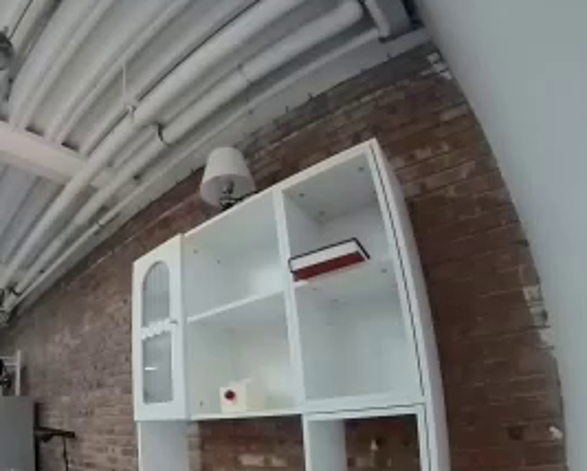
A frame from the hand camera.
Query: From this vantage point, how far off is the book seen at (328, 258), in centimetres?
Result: 77.8 centimetres
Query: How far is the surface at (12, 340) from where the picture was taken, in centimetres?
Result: 311.1 centimetres
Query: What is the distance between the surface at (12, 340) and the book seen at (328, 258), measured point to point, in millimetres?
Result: 4375 millimetres
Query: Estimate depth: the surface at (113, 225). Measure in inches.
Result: 86.0 inches
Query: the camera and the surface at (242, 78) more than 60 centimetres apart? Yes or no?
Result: Yes
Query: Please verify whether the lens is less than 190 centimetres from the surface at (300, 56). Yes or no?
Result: Yes
